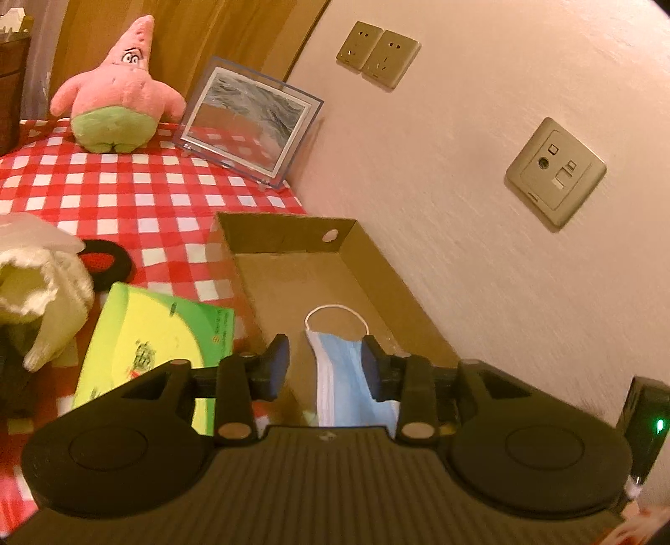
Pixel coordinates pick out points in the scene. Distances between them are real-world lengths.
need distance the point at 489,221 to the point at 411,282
roughly 12.6 centimetres
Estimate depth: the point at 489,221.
roughly 29.7 centimetres
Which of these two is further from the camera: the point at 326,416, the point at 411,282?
the point at 411,282
